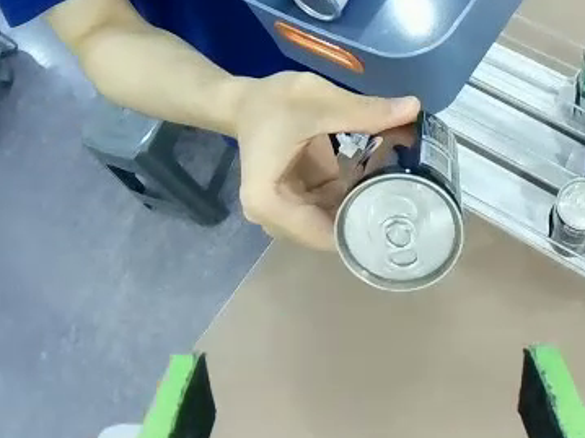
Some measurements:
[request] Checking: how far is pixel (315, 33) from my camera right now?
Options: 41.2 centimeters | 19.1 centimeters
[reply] 41.2 centimeters
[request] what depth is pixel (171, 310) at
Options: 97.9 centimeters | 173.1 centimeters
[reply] 173.1 centimeters
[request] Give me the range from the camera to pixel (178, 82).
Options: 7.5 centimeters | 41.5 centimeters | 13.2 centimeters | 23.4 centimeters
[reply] 41.5 centimeters
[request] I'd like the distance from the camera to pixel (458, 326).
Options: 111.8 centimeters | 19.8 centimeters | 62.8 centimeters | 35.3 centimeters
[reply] 62.8 centimeters
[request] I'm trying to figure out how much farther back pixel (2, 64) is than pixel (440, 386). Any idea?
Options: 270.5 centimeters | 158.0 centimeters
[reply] 158.0 centimeters
